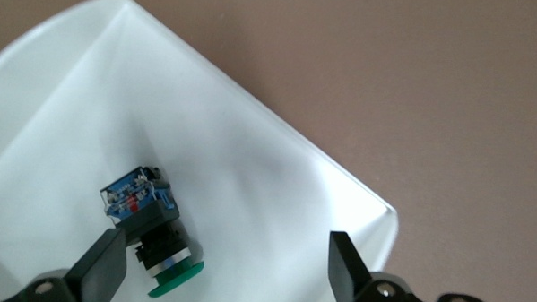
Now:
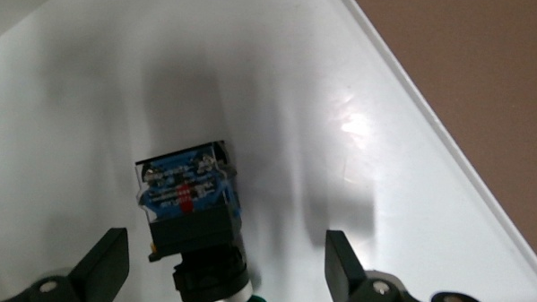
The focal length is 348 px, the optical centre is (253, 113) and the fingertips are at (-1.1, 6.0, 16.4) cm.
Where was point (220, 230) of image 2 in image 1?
[156, 216]
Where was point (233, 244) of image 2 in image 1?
[168, 225]
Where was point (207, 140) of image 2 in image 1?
[137, 165]
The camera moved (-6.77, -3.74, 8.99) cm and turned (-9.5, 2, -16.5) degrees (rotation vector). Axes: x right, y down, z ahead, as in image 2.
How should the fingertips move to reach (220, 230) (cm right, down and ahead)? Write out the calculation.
Match in image 1: (156, 216)
Lens distortion: small
Corrected for the turn = (156, 216) rotated by (9.5, -2, 16.5) degrees = (129, 125)
Shift in y = 125 - 230 = -105 px
Pixels from centre = 125 - 113 = 12 px
Depth = (focal length * move down - pixels from centre * move ahead) / shift = (348 * (-3.74) - 12 * 8.99) / (-105) = (-1301.52 - 107.88) / (-105) = -1409.4 / (-105) = 13.4 cm
Right of the camera = (x - centre x) * depth / focal length = (220 - 253) * 13.4 / 348 = -1.3 cm
Down from the camera = (y - centre y) * depth / focal length = (230 - 113) * 13.4 / 348 = 4.5 cm
Offset = (right, down, depth) - fingertips = (-1.3, 4.5, 13.4) - (-1.1, 6.0, 16.4) = (-0.2, -1.5, -3.0) cm
Between the fingers? maybe
